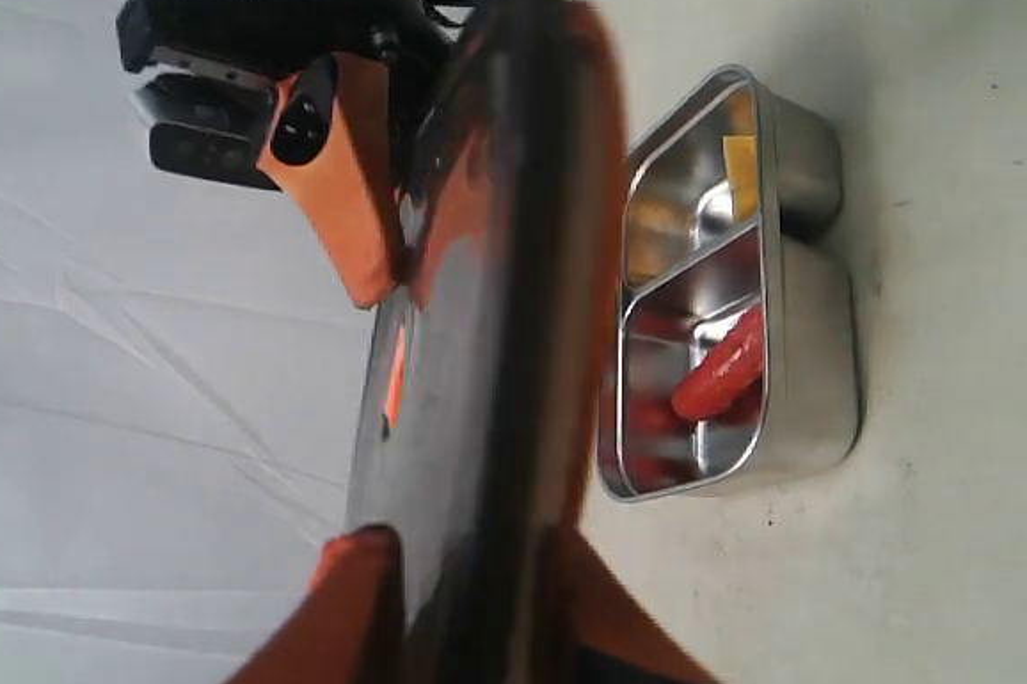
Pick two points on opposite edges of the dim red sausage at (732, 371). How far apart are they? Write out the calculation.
Physical span ≈ 2.6 cm
Opposite edges: (711, 352), (748, 386)
Apparent span = sqrt((748 - 711)^2 + (386 - 352)^2) = 50 px
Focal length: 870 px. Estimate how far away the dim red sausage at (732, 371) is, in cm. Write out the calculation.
Depth = focal length * physical span / apparent span = 870 * 2.6 / 50 = 45.2 cm
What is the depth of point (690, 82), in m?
0.607
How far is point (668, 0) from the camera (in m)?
0.658
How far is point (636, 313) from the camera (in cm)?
52.9
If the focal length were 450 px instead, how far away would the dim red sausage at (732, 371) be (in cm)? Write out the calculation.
Depth = focal length * physical span / apparent span = 450 * 2.6 / 50 = 23.4 cm
